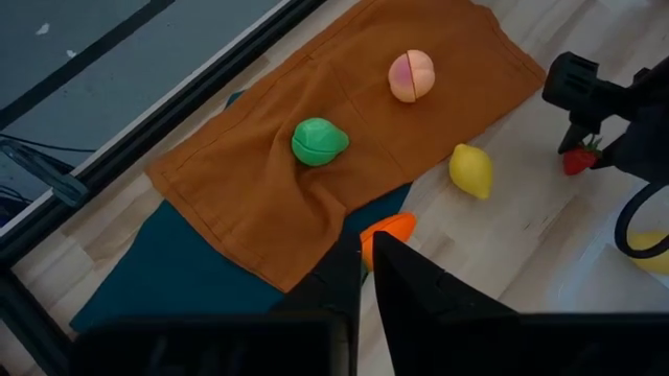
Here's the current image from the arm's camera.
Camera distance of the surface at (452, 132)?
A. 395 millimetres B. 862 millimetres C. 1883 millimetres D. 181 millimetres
A. 395 millimetres
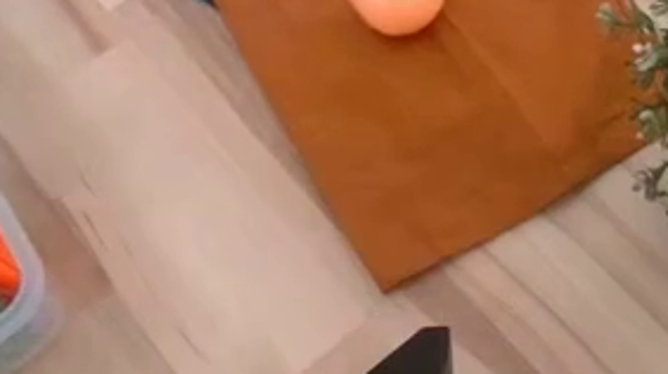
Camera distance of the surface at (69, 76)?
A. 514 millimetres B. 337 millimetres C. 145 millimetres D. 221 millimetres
A. 514 millimetres
